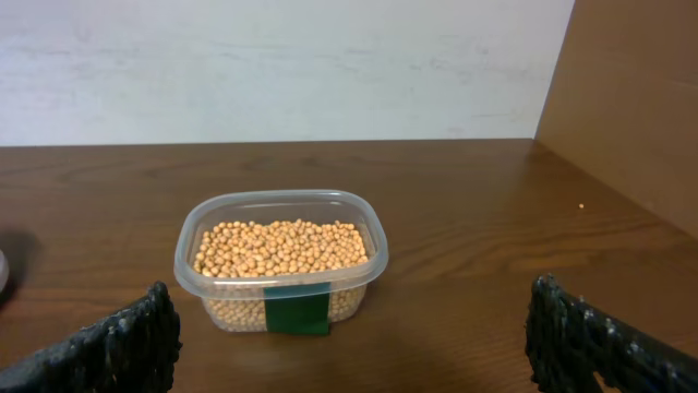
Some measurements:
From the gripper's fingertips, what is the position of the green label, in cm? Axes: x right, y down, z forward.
(-3.5, 4.8, 16.1)

